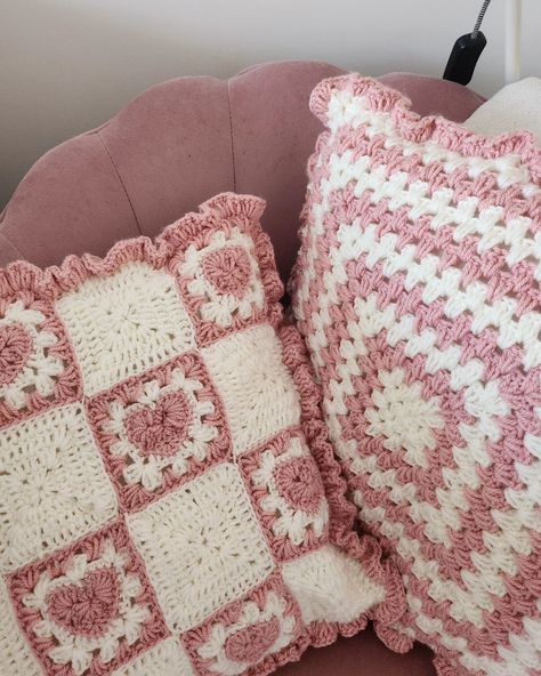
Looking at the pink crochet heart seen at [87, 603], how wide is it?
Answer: around 2.2 inches
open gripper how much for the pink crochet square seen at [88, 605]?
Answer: around 4.1 inches
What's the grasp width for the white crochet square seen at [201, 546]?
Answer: around 4.7 inches
